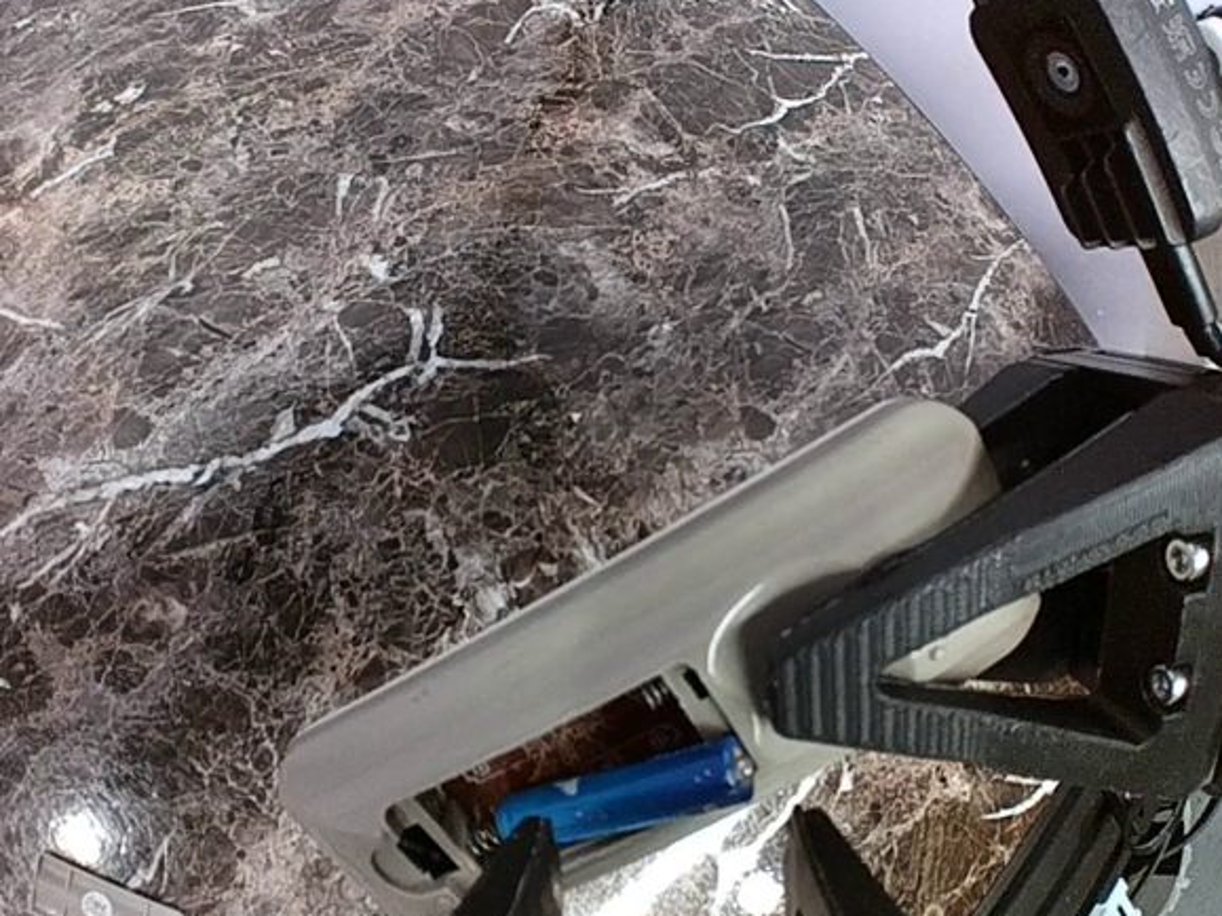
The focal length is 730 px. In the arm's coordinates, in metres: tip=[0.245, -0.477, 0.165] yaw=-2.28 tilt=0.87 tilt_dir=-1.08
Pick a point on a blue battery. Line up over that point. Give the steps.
Blue battery: pixel (710, 775)
Where the gripper would land: (649, 836)
Gap right in the image ~ 0.006 m
Gap up in the image ~ 0.010 m
Image right, in the arm's axes = (cos(yaw), sin(yaw)) = (cos(-2.28), sin(-2.28)) = (-0.651, -0.759)
Image up, in the arm's axes = (-sin(yaw), cos(yaw)) = (0.759, -0.651)
Move = gap right * image right + gap up * image up = 0.006 * (-0.651, -0.759) + 0.010 * (0.759, -0.651) = (0.004, -0.011) m
Target = tip + move = (0.245, -0.477) + (0.004, -0.011) = (0.249, -0.488) m
Distance to move = sqrt(0.004**2 + (-0.011)**2) = 0.012 m
Already lined up (within 0.02 m)? 0.012 < 0.02, so yes
